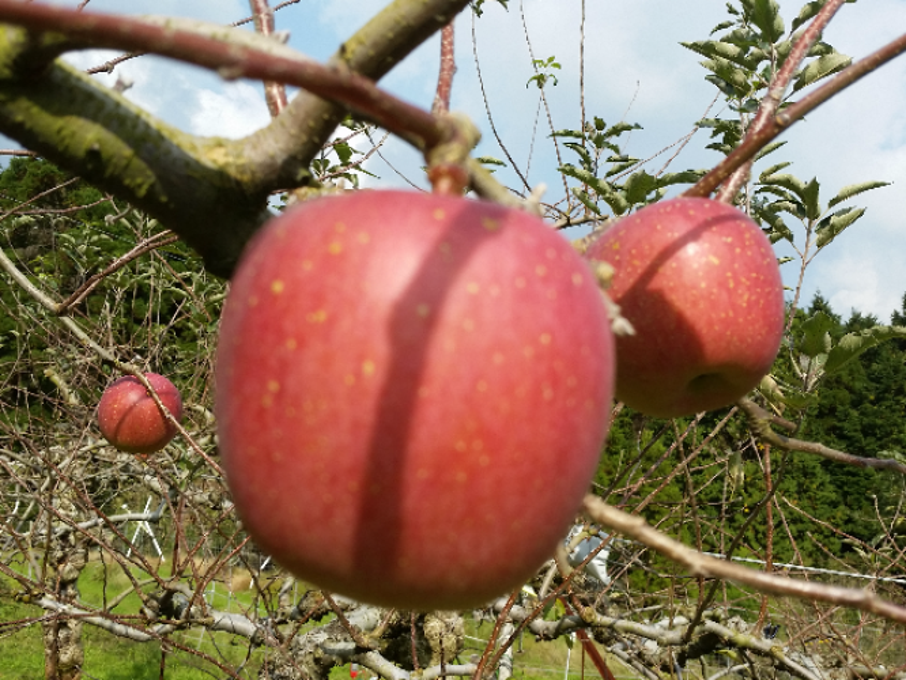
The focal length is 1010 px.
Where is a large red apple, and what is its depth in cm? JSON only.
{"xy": [412, 396], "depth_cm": 20.9}
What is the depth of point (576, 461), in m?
0.220
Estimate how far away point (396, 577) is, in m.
0.214
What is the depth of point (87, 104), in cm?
23.1
